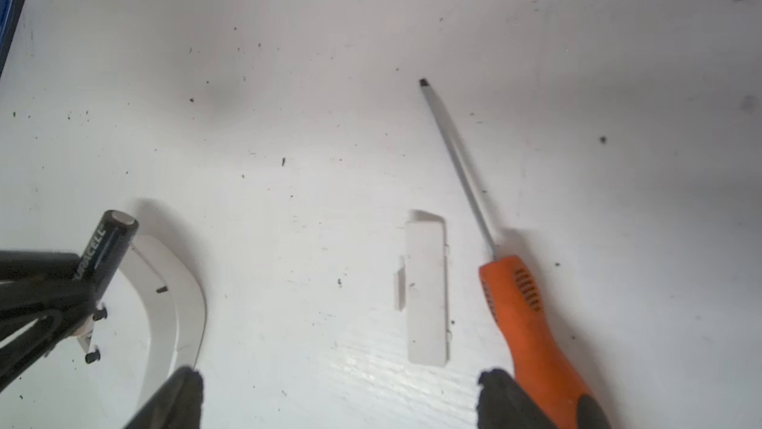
Work out how far the gripper fingertips are from the orange-handled screwdriver near (532, 331). Answer in metres. A rough figure will do. Just the number.
0.08
For alignment with the battery near (108, 250), what lateral step should the arm take (metres)? A rough figure will do. Just the number. Count right as positive.
-0.09
Quick check: fingertips to the battery near (108, 250), along the approach axis, how far (metres)? A rough figure will do. Just the number.
0.07
